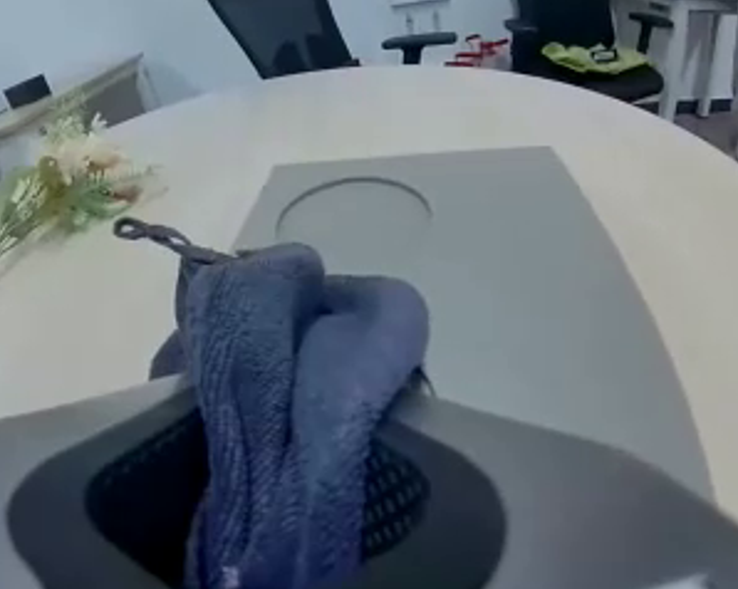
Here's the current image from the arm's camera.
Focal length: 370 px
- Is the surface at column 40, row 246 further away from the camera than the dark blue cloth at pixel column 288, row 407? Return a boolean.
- true
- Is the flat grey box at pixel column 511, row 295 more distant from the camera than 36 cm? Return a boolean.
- false
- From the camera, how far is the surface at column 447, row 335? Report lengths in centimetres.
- 15.0 cm
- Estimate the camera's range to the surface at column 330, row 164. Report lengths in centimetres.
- 23.6 cm
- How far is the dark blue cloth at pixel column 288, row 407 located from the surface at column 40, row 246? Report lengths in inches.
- 14.4 in
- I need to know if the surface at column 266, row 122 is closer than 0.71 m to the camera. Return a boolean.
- true
